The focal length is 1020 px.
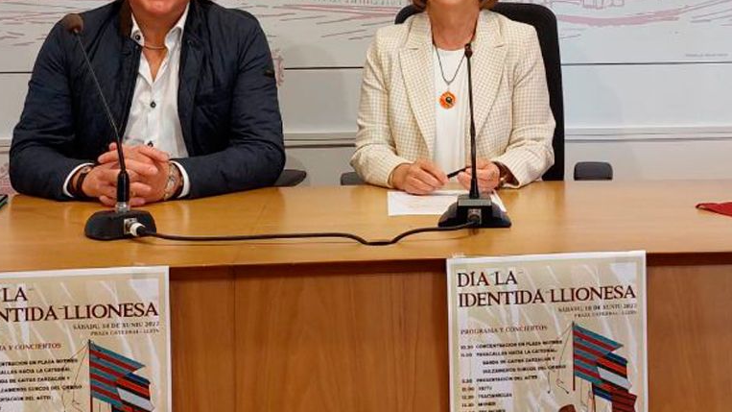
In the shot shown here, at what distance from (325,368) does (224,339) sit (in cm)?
15

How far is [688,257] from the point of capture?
1.54 m

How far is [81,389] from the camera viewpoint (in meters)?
1.43

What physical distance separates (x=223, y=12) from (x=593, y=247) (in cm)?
126

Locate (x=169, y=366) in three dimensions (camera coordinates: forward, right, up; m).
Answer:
(1.43, -0.28, -0.23)

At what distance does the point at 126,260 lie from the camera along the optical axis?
1.49 m

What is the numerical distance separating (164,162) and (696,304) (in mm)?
1039

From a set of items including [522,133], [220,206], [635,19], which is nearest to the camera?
[220,206]

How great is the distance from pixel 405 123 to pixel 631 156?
1.16 meters

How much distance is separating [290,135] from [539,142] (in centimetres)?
101

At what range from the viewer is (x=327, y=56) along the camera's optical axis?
3.19 meters

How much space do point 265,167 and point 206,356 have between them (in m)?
0.89

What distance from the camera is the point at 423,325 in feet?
4.91

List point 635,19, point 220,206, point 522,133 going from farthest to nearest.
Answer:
point 635,19
point 522,133
point 220,206

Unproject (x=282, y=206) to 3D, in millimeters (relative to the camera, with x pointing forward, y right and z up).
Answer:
(1991, -164, -2)

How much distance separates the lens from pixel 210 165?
216 centimetres

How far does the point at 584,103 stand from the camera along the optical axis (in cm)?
331

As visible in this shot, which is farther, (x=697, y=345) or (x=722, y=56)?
(x=722, y=56)

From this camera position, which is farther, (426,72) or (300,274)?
(426,72)

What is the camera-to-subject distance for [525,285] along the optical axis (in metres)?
1.51

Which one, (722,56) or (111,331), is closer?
(111,331)

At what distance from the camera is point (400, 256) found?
4.85ft

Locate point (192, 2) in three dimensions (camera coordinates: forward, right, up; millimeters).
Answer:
(2477, -428, 502)
